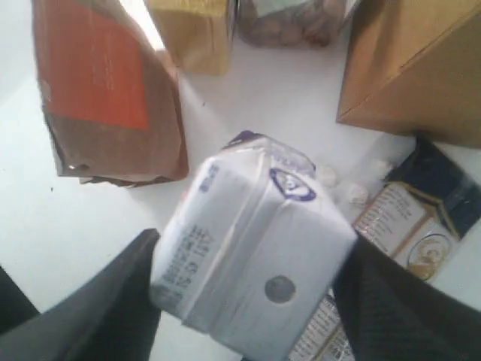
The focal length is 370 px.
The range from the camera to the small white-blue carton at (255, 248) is four inches.
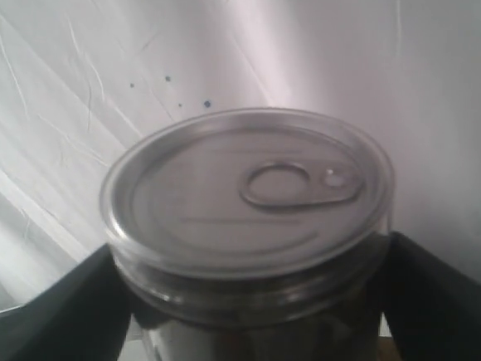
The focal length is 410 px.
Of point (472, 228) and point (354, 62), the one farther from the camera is point (472, 228).
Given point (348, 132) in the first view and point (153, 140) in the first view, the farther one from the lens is point (348, 132) in the first view.
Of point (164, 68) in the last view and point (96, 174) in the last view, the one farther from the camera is point (96, 174) in the last view.
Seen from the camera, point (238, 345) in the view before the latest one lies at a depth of four inches.
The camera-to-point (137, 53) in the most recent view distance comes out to twenty-one inches.
